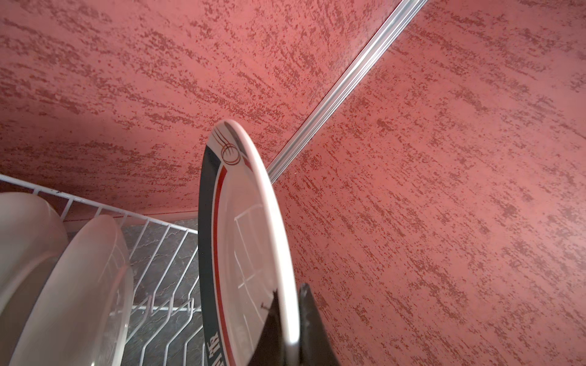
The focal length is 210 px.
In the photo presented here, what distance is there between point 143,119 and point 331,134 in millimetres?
422

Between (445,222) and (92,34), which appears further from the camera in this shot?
(445,222)

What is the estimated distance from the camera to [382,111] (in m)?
0.507

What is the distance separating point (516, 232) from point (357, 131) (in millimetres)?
357

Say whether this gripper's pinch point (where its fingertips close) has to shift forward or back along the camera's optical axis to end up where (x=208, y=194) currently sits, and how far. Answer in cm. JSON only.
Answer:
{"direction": "forward", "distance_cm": 9.5}

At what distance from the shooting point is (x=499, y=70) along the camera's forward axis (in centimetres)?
41.2

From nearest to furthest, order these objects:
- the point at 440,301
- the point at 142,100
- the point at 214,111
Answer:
the point at 142,100, the point at 214,111, the point at 440,301

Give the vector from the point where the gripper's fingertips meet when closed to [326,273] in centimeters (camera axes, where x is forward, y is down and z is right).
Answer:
(45.0, 18.7, 9.8)

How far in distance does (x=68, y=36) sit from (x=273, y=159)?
0.452m

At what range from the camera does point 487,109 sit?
417 millimetres

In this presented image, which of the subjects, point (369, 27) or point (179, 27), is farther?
point (369, 27)

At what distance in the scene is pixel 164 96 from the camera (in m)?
0.276

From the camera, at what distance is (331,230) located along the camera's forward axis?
544 mm

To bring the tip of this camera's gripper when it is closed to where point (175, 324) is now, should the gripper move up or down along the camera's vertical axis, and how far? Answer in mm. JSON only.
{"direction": "down", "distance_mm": 155}

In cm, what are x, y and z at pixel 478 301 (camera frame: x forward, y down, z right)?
(40.2, 22.7, 37.0)

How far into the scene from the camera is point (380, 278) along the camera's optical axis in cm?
48.4

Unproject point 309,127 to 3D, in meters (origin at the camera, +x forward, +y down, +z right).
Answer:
(0.568, -0.129, 0.056)

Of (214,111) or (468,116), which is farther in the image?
(468,116)

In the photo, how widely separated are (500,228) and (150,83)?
2.063 feet

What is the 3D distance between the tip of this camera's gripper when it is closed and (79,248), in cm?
15.3

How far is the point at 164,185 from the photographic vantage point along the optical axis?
15.38 inches

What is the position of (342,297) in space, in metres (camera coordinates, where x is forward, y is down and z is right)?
(0.521, 0.284, 0.134)

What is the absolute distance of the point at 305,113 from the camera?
0.542m

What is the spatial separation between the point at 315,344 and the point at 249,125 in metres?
0.407

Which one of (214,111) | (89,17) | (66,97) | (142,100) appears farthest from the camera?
(214,111)

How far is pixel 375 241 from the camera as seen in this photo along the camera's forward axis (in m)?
0.495

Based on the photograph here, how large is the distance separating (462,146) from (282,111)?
0.389 meters
